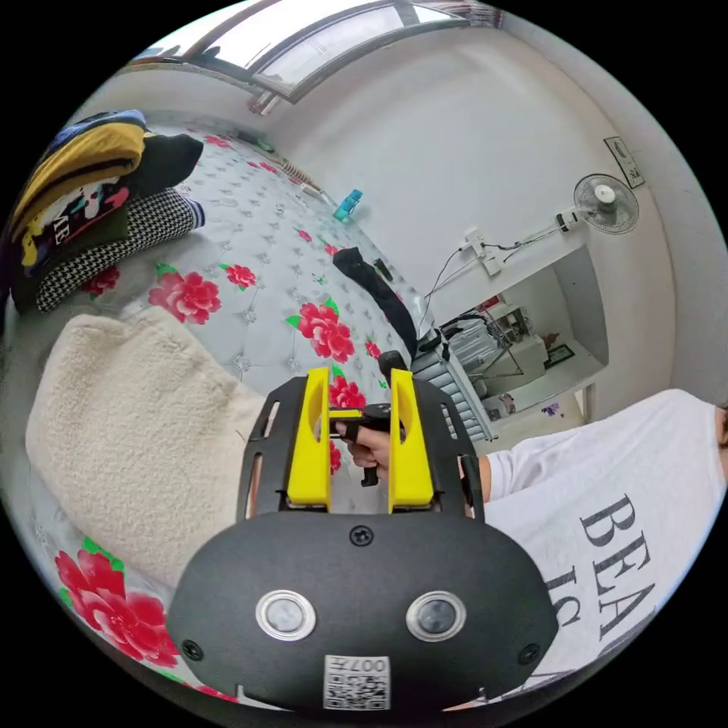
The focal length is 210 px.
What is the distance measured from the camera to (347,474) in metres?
0.56

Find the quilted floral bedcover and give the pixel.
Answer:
[250, 250]
